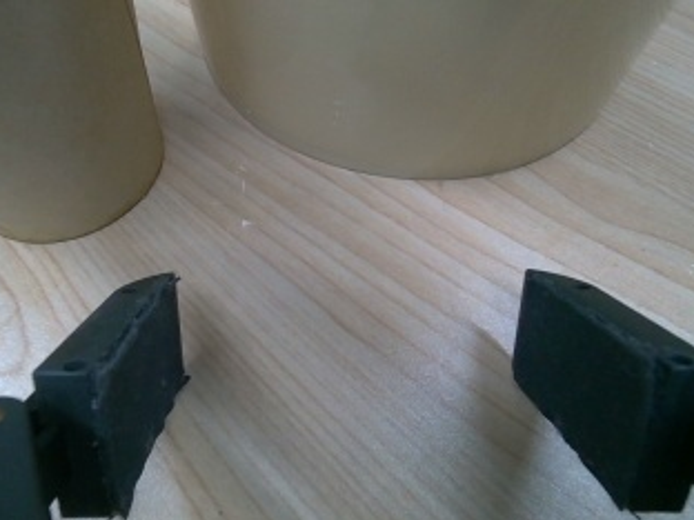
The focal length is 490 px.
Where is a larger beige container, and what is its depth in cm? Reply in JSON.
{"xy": [425, 76], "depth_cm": 10.2}
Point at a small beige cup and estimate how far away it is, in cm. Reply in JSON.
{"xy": [3, 110], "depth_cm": 8.4}
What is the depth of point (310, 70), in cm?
11.0
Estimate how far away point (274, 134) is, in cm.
13.5
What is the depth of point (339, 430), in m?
0.098
